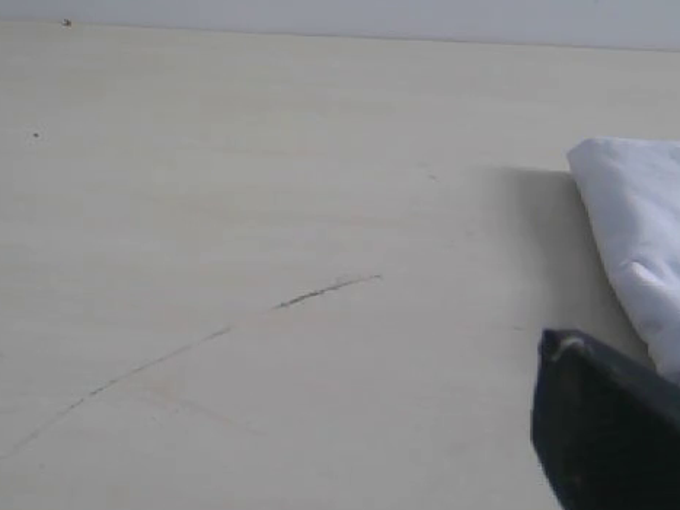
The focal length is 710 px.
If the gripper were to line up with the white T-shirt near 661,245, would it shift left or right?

right

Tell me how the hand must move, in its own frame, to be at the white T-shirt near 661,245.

right by 21.6 cm, down by 8.4 cm, forward by 24.3 cm

